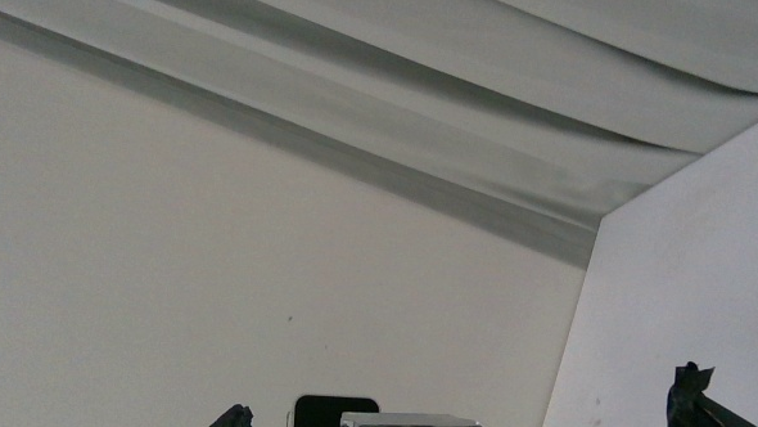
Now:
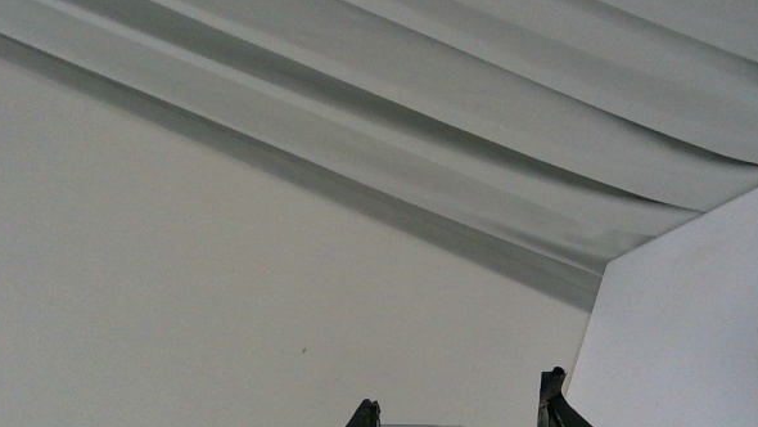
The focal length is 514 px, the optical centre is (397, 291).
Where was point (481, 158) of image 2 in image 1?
[469, 105]
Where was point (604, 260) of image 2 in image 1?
[599, 214]
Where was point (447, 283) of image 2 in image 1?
[438, 243]
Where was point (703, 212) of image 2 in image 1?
[702, 154]
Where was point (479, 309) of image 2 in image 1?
[472, 269]
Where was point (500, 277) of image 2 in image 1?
[492, 235]
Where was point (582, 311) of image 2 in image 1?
[577, 268]
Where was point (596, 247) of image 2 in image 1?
[591, 200]
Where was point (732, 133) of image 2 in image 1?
[737, 59]
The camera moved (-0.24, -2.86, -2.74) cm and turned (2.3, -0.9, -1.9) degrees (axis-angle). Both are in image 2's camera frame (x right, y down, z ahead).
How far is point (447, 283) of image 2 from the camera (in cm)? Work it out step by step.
Same point in image 1: (438, 243)
Lens distortion: small
With the camera's turn undone = (438, 243) rotated by (-2.3, 0.9, 1.9) degrees = (447, 265)
Disparity in y = 265 − 283 = -18 px
Pixels from centre = 265 − 291 = -26 px
Depth = (focal length × move down − pixels from centre × move ahead) / disparity = (514 × (-2.86) − (-26) × (-2.74)) / (-18) = (-1470.04 − 71.24) / (-18) = -1541.28 / (-18) = 85.6 cm
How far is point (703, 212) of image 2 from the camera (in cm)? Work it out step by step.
Same point in image 1: (702, 154)
Lens distortion: small
With the camera's turn undone = (702, 154) rotated by (-2.3, 0.9, 1.9) degrees = (714, 185)
Disparity in y = 185 − 212 = -27 px
Pixels from centre = 185 − 291 = -106 px
Depth = (focal length × move down − pixels from centre × move ahead) / disparity = (514 × (-2.86) − (-106) × (-2.74)) / (-27) = (-1470.04 − 290.44) / (-27) = -1760.48 / (-27) = 65.2 cm
